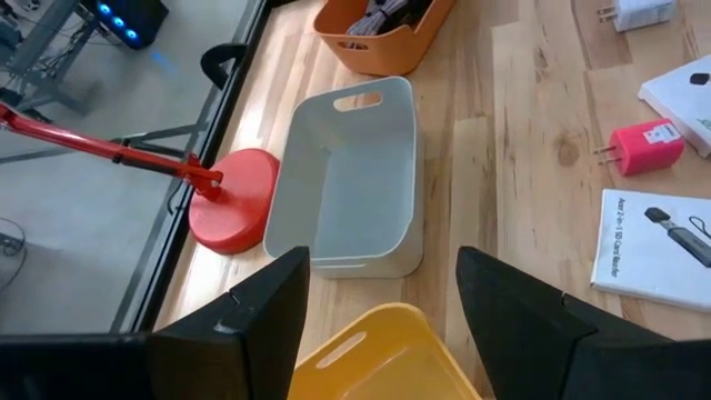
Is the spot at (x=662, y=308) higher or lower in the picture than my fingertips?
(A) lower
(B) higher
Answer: A
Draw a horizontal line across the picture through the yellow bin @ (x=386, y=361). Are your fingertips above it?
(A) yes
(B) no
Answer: A
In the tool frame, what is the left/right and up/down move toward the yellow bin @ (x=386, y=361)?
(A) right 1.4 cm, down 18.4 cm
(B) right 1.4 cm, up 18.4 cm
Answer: A
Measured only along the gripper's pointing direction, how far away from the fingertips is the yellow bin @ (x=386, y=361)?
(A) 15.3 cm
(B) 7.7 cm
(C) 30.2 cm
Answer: A
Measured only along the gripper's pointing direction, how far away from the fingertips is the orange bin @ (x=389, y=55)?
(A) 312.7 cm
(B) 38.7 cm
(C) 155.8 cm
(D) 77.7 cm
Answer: B
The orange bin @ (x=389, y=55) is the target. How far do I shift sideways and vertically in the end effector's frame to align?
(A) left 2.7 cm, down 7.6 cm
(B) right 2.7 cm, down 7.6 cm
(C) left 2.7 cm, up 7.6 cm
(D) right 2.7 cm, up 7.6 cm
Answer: D
